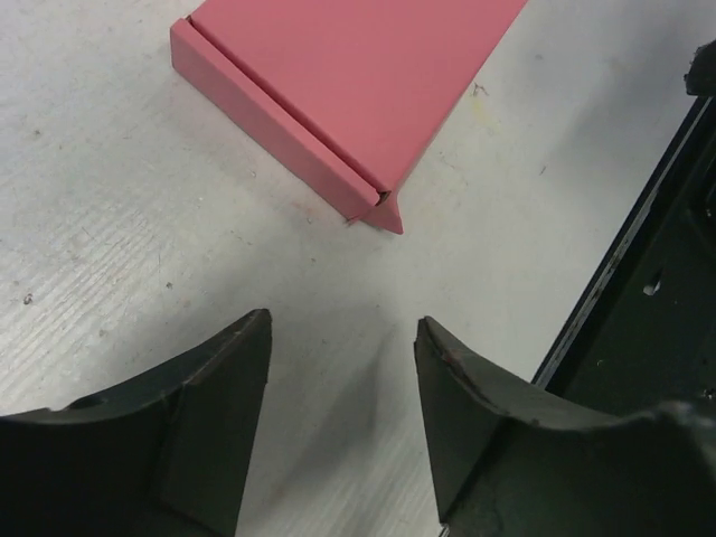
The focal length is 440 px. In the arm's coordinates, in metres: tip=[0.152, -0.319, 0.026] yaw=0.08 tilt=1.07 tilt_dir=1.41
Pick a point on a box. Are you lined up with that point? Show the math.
Box: at (344, 86)
Where the gripper would land if lowered straight down: (327, 324)
Error right in the picture ≈ -0.006 m (measured parallel to the ground, though from here the point appears right of the landing spot)
Error up in the picture ≈ 0.076 m
Picture right, in the arm's axes = (cos(yaw), sin(yaw)) = (cos(0.08), sin(0.08)) = (0.997, 0.080)
Picture up, in the arm's axes = (-sin(yaw), cos(yaw)) = (-0.080, 0.997)
Move = error right × picture right + error up × picture up = -0.006 × (0.997, 0.080) + 0.076 × (-0.080, 0.997) = (-0.012, 0.075) m
Goal = tip + move = (0.152, -0.319) + (-0.012, 0.075) = (0.140, -0.244) m
Distance to move = √((-0.012)² + 0.075²) = 0.076 m
Lined up (within 0.02 m)? 0.076 ≥ 0.02, so no
